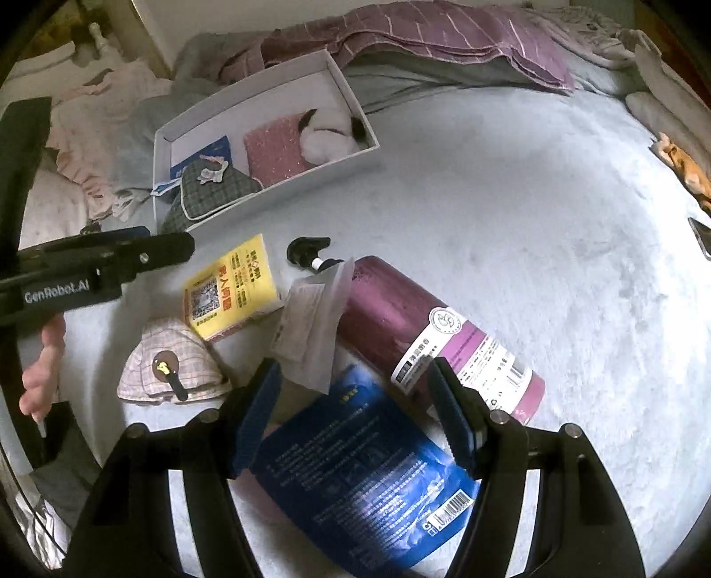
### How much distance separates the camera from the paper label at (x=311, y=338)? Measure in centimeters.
Close to 15 centimeters.

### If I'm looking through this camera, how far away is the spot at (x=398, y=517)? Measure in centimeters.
Approximately 12 centimeters.

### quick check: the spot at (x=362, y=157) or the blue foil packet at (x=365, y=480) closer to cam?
The blue foil packet at (x=365, y=480) is closer to the camera.

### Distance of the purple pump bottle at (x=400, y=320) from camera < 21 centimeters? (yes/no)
Yes

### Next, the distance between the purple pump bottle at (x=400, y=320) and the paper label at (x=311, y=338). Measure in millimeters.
My estimate is 51 millimeters.

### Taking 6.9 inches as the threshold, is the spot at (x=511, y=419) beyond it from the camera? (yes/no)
No

